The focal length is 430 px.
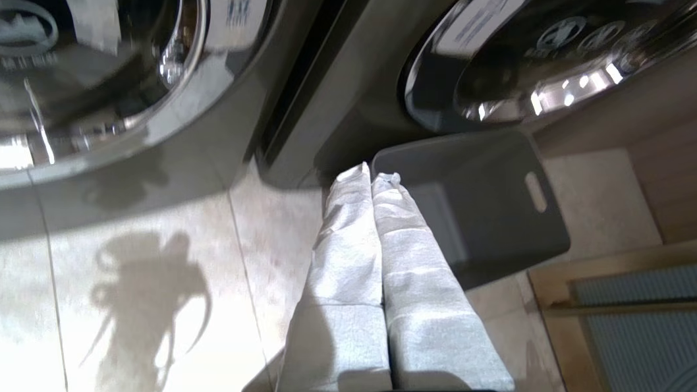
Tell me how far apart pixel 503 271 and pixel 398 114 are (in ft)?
1.294

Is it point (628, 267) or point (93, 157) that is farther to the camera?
point (628, 267)

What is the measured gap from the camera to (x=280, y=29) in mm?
407

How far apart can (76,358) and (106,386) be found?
0.228ft

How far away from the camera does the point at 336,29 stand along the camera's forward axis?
479 millimetres

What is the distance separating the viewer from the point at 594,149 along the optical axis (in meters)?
1.277

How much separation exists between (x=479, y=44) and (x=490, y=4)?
2.66 inches

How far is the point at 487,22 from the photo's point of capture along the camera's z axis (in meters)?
0.439

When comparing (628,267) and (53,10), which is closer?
(53,10)

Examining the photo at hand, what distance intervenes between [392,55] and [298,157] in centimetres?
32.5

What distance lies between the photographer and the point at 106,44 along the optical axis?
34.7cm

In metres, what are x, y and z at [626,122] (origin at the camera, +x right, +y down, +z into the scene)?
(0.618, -0.165, 0.985)

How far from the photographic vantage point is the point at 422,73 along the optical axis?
0.511 metres

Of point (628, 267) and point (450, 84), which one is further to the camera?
point (628, 267)

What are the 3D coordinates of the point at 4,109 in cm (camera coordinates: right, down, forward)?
(-31.9, -8.0, 38.1)

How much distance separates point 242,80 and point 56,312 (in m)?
0.562

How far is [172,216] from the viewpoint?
83.3 cm

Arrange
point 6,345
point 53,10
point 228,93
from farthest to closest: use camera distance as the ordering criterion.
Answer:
point 6,345
point 228,93
point 53,10

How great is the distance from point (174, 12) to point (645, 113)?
979mm

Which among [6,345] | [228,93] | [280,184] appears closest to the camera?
[228,93]

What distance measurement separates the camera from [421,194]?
1.047 metres

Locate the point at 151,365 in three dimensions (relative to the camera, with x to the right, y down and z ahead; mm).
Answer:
(-351, 302, 738)

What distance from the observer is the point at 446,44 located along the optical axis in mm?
463
